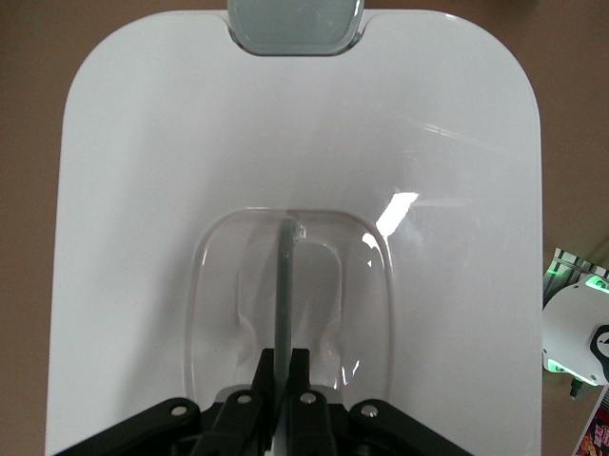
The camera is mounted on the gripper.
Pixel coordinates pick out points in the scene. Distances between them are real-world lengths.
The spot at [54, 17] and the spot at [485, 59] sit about 427 millimeters from each other.
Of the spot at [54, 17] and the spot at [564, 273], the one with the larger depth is the spot at [564, 273].
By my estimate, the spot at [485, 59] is 165 millimeters from the camera.
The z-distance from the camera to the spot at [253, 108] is 179 millimeters.
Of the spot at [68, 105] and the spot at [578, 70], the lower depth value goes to the spot at [68, 105].
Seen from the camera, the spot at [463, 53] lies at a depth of 166 millimeters.
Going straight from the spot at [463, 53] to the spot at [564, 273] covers 596 millimeters.
